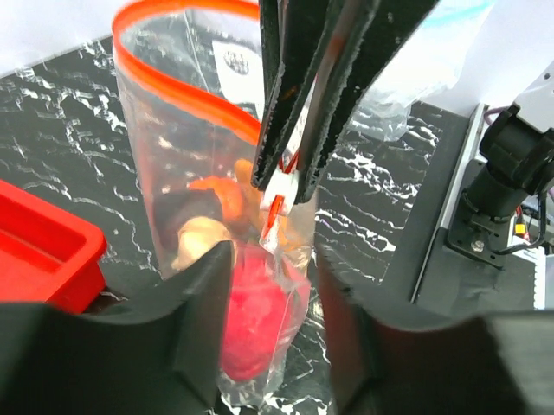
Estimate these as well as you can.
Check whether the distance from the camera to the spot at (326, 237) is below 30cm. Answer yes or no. no
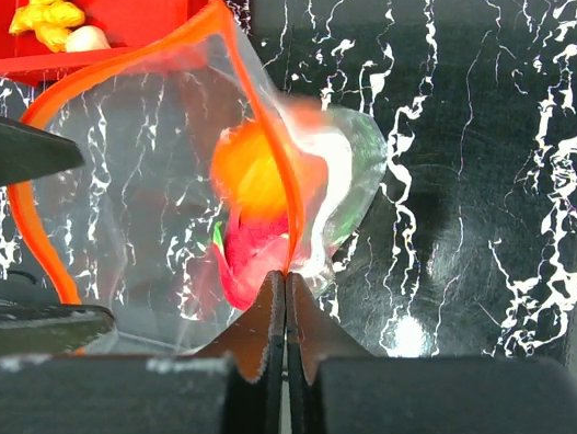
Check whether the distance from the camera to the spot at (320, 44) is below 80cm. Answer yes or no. yes
